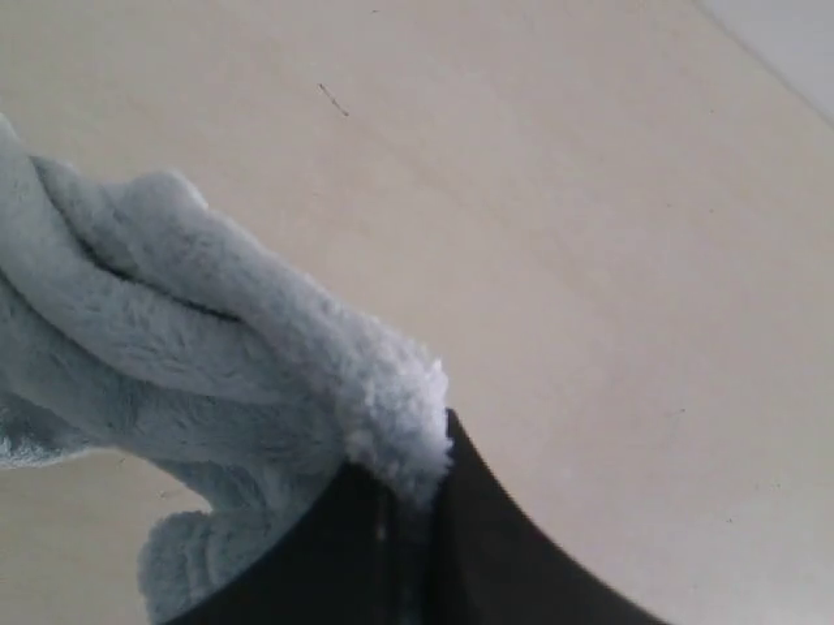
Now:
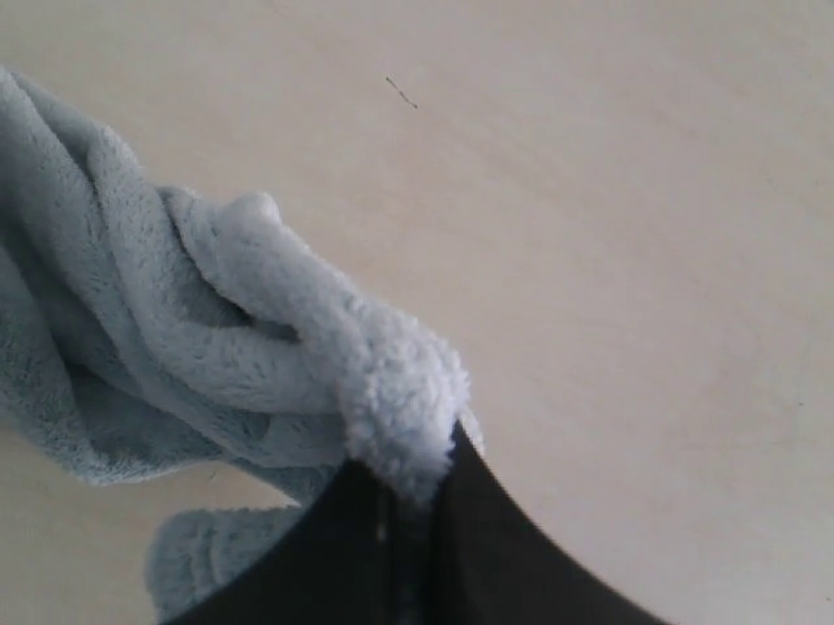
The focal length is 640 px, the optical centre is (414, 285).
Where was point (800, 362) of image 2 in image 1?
[688, 373]
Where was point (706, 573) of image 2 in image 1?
[592, 561]
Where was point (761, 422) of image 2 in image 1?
[649, 426]
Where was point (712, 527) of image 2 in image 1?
[599, 520]
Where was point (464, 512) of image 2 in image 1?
on the gripper
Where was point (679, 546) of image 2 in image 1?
[569, 536]
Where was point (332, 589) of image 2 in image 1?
on the gripper
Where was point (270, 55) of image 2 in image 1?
[209, 53]
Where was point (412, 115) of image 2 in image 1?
[346, 122]
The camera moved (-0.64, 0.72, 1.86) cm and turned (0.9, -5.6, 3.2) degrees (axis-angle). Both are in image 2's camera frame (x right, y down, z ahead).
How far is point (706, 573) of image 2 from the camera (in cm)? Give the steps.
In image 1: (592, 561)
Lens distortion: small
Corrected for the turn = (592, 561) rotated by (-0.9, 5.6, -3.2) degrees = (679, 570)
Parallax in x = 679 - 706 = -27 px
Pixels from centre = 679 - 414 = 265 px
Depth = (focal length * move right - pixels from centre * move ahead) / parallax = (640 * (-0.64) - 265 * 1.86) / (-27) = (-409.6 - 492.9) / (-27) = -902.5 / (-27) = 33.4 cm
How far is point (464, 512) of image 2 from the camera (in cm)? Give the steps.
In image 1: it moves with the camera, so can't triangulate
Depth by eye ≈ 8.2 cm
